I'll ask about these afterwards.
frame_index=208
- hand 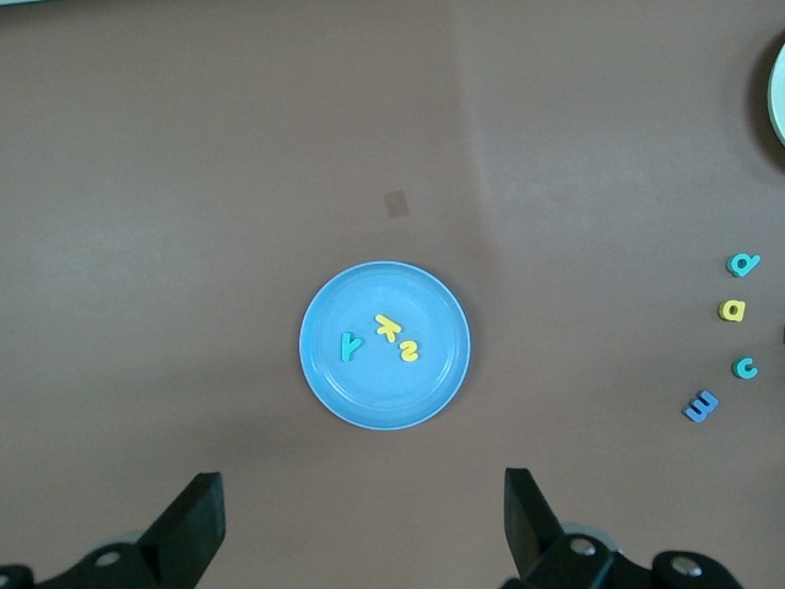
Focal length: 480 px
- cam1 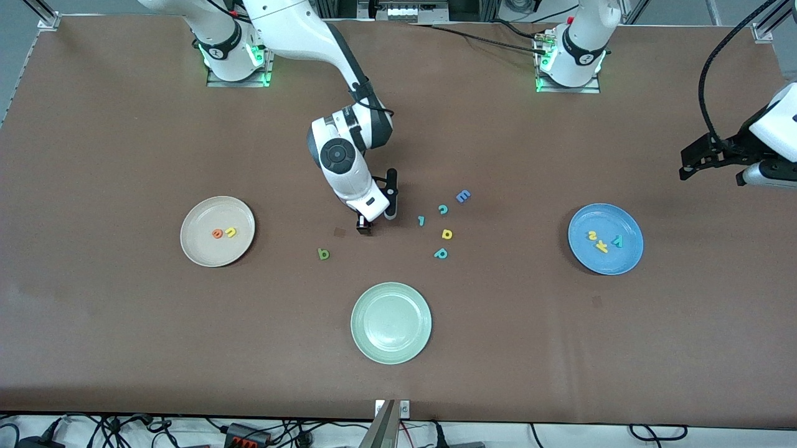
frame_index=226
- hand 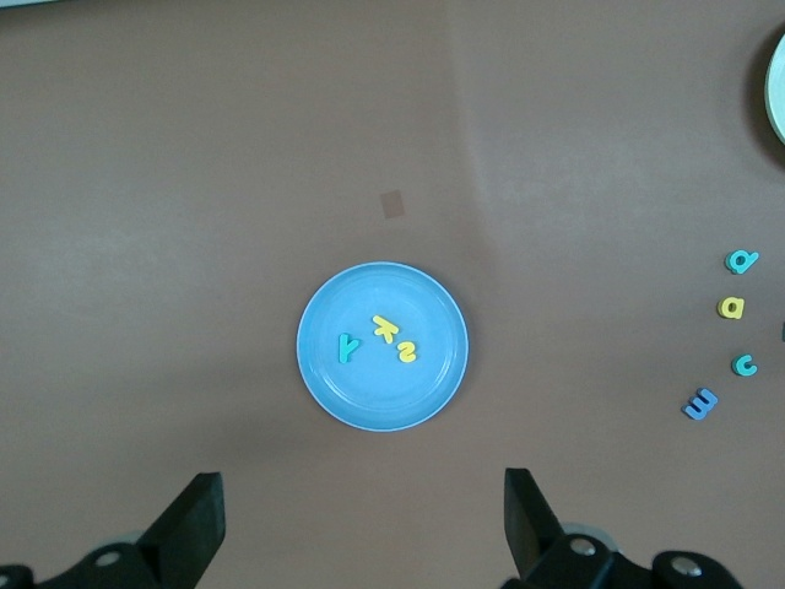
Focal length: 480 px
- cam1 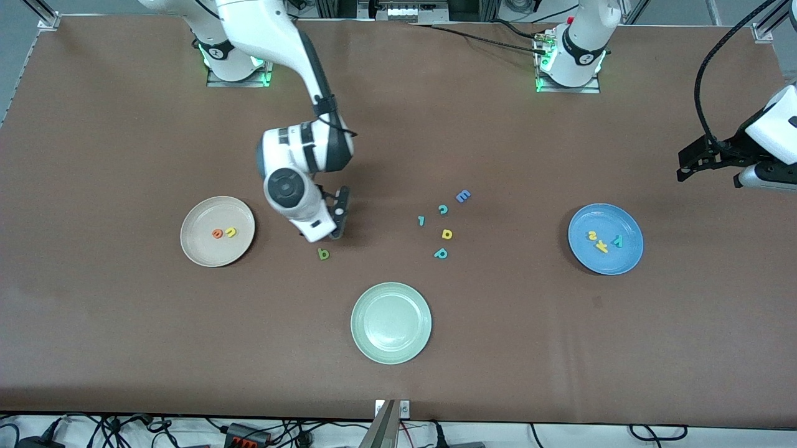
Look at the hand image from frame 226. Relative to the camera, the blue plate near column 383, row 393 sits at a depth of 570 mm.
